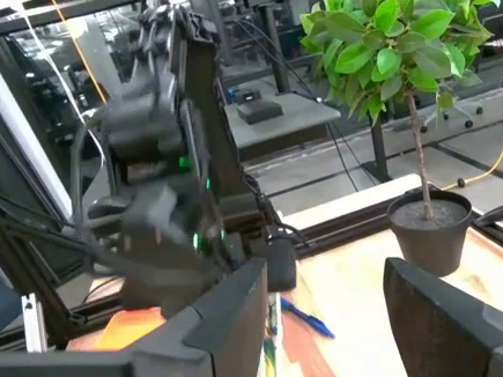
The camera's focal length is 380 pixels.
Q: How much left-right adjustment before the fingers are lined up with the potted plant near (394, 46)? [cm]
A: 8.9 centimeters right to line up with the potted plant near (394, 46).
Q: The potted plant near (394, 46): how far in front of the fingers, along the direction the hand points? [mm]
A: Estimated 318 millimeters.
